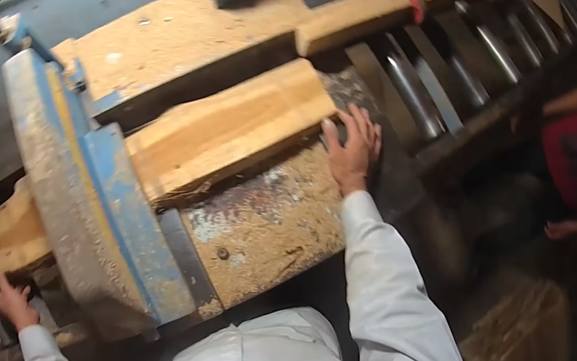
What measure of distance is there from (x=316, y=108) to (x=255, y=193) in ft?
0.653

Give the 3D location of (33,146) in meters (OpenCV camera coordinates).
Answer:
(-0.338, -0.046, 0.358)

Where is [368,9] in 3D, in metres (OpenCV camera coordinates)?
(0.190, -0.353, 0.645)

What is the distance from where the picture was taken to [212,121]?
0.593m

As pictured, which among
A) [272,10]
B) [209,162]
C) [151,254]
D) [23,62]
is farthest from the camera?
[272,10]

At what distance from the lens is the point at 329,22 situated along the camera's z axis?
0.616m

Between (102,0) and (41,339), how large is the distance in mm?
930

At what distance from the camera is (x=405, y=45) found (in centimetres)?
81.9

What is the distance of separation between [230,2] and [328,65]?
259mm

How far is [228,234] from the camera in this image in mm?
614

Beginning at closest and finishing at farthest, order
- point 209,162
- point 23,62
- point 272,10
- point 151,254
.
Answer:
point 23,62, point 151,254, point 209,162, point 272,10

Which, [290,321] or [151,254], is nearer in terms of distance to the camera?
[151,254]

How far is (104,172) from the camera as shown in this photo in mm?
527

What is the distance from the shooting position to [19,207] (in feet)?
1.637

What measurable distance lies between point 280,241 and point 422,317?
0.318 meters

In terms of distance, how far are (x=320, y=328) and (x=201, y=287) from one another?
0.239 m

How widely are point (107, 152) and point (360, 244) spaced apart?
1.503ft

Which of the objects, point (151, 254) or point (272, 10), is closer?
point (151, 254)

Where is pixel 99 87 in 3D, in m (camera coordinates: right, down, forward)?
(-0.393, -0.203, 0.618)

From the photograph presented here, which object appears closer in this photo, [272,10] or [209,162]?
[209,162]

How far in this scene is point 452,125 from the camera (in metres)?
0.748

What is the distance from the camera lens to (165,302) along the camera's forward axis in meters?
0.511

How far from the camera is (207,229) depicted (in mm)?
608
